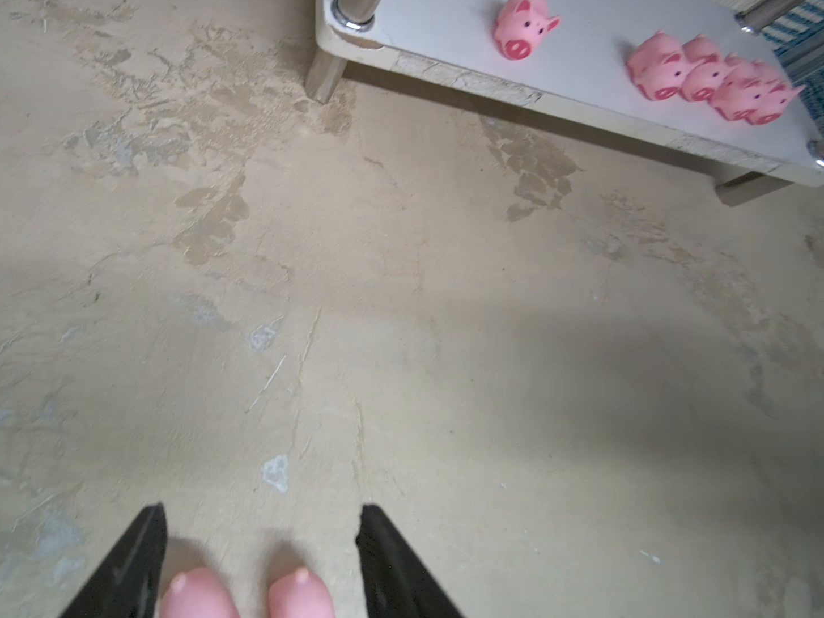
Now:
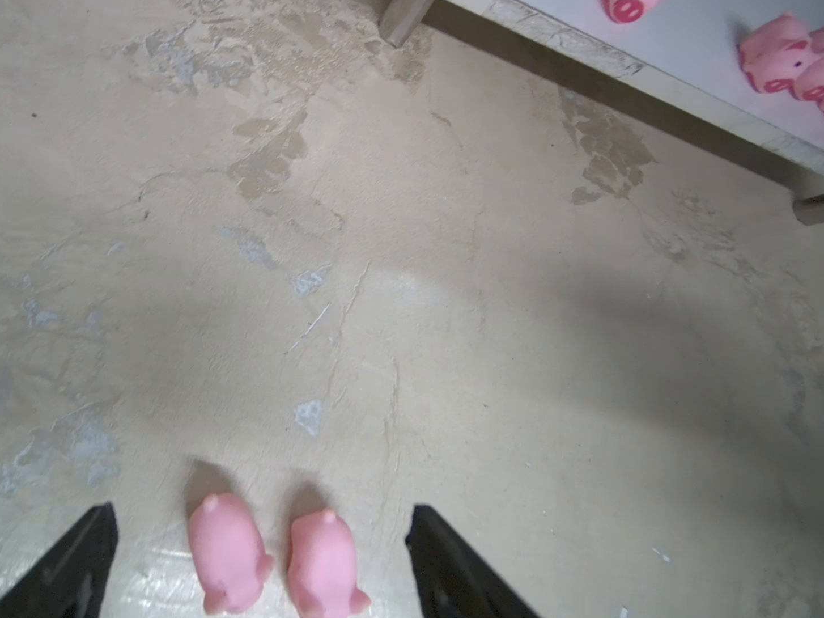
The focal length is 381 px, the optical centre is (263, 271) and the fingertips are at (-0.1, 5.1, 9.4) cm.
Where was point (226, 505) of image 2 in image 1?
[195, 582]
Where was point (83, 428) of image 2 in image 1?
[46, 524]
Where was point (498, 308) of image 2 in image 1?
[451, 332]
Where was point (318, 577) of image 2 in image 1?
out of view
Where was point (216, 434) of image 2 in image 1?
[183, 506]
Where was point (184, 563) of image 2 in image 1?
out of view
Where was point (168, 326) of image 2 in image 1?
[126, 403]
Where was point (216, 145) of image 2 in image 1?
[160, 219]
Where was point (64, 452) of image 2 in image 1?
[28, 552]
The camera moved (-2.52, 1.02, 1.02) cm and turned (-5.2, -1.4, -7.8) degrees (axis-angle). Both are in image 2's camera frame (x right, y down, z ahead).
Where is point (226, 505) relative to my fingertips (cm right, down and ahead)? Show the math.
Same point in image 1: (195, 582)
Lens distortion: small
Corrected for the turn = (195, 582) rotated by (5.2, 1.4, 7.8) degrees = (172, 517)
Parallax in x = 172 - 226 = -54 px
Pixels from centre = 172 - 263 = -91 px
Depth = (focal length × move right - pixels from centre × move ahead) / parallax = (381 × (-2.52) - (-91) × 1.02) / (-54) = (-960.12 - (-92.82)) / (-54) = -867.3 / (-54) = 16.1 cm
Right of the camera ≈ -1.6 cm
Down from the camera ≈ 9.3 cm
From the fingertips = (right, down, depth) - fingertips = (-1.6, 9.3, 16.1) - (-0.1, 5.1, 9.4) = (-1.5, 4.2, 6.7) cm
Between the fingers? no
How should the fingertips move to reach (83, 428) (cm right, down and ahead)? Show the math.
Same point in image 1: (46, 524)
Lens distortion: small
Corrected for the turn = (46, 524) rotated by (5.2, 1.4, 7.8) degrees = (41, 445)
Parallax in x = 41 - 83 = -42 px
Pixels from centre = 41 - 263 = -222 px
Depth = (focal length × move right - pixels from centre × move ahead) / parallax = (381 × (-2.52) - (-222) × 1.02) / (-42) = (-960.12 - (-226.44)) / (-42) = -733.68 / (-42) = 17.5 cm
Right of the camera ≈ -8.2 cm
Down from the camera ≈ 6.8 cm
From the fingertips = (right, down, depth) - fingertips = (-8.2, 6.8, 17.5) - (-0.1, 5.1, 9.4) = (-8.1, 1.7, 8.1) cm
Between the fingers? no
